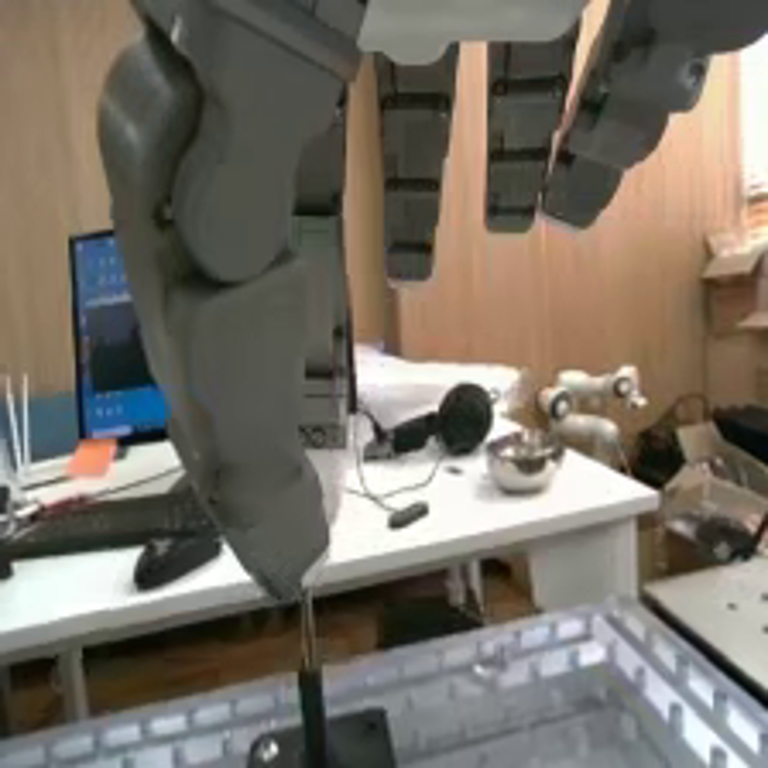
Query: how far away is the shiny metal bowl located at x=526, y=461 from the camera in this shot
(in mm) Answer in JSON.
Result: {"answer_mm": 684}
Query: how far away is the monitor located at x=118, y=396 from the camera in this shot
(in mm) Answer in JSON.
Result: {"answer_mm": 901}
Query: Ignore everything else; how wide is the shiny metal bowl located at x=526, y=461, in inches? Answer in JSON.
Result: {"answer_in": 4.1}
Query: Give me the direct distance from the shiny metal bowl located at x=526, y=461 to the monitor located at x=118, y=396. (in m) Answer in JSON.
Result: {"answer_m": 0.757}
